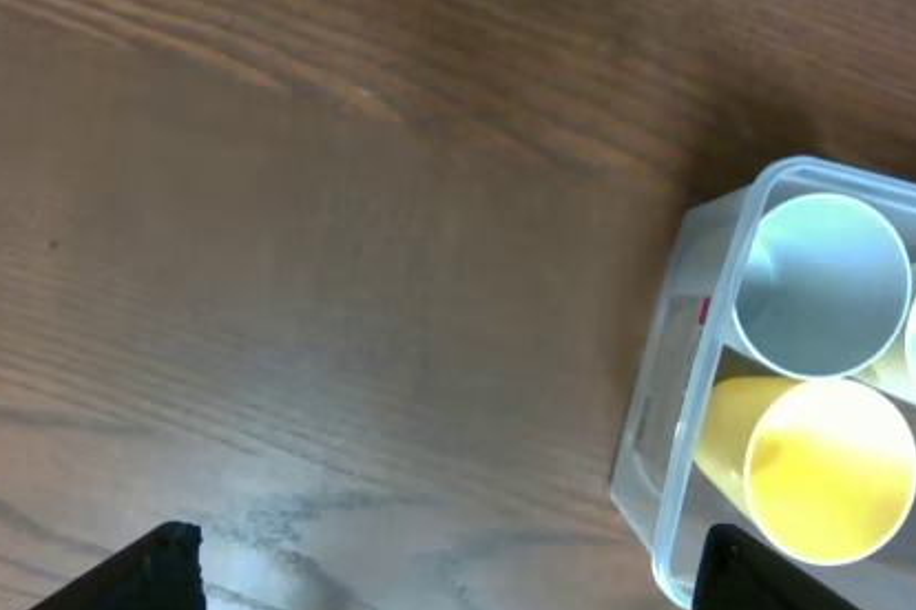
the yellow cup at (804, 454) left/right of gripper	Right.
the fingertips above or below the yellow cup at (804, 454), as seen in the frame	Below.
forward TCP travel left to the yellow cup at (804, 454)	19.2 centimetres.
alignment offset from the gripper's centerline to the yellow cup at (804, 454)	Right by 16.6 centimetres, then down by 13.0 centimetres.
